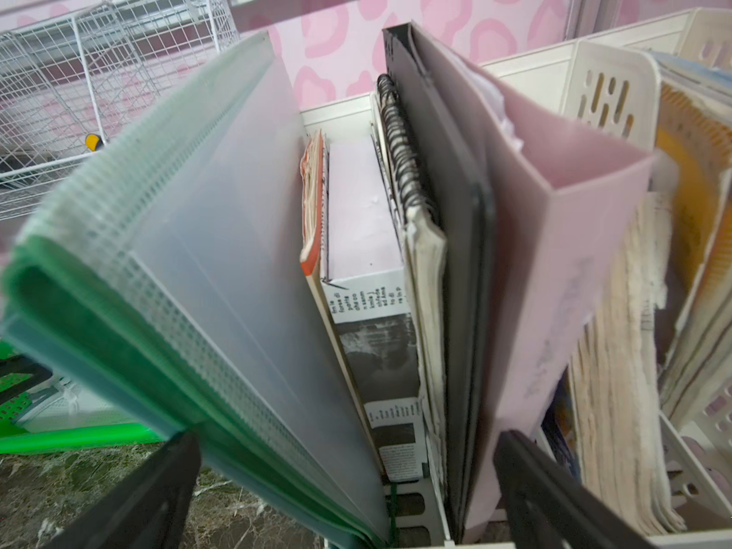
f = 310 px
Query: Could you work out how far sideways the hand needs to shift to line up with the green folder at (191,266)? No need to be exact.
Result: 4 cm to the left
